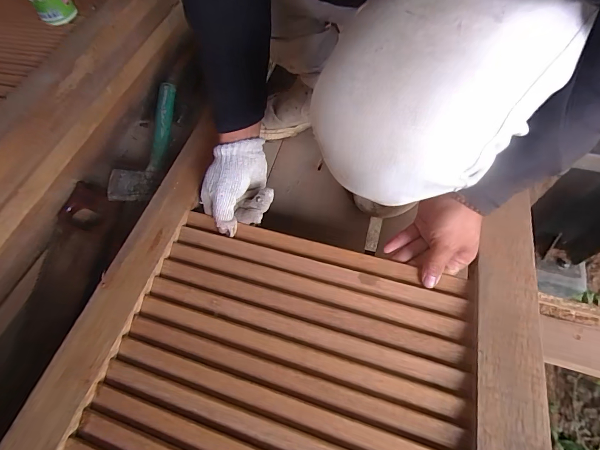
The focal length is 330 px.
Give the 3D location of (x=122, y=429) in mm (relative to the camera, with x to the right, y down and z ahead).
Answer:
(-186, 212, 348)

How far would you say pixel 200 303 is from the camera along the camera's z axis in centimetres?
40.7

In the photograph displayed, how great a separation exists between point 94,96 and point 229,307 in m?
0.451

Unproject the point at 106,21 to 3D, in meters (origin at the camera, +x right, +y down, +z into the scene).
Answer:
(-0.351, -0.367, 0.557)

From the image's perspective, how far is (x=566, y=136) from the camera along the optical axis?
1.020 ft

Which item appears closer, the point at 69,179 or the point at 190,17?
the point at 190,17

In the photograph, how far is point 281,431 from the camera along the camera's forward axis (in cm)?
34.0

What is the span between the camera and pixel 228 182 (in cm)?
42.8

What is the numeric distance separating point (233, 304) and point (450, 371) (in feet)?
0.814

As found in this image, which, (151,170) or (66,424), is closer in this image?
(66,424)

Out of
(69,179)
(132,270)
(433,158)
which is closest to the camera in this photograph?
(433,158)

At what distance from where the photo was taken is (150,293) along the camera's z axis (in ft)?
1.382

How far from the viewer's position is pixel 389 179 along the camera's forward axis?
21.8cm

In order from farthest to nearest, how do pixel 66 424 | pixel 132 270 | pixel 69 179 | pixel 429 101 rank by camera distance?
pixel 69 179, pixel 132 270, pixel 66 424, pixel 429 101

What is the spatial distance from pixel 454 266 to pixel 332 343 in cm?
17.0

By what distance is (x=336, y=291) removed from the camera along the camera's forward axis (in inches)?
16.04

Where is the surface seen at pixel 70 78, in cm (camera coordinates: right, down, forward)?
(-36.0, -23.0, 48.5)

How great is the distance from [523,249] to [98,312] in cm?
51.8

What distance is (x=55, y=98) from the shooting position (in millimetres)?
474

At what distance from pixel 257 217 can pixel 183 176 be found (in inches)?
5.42

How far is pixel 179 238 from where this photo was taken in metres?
0.457

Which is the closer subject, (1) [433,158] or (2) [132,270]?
(1) [433,158]

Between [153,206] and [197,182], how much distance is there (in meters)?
0.071
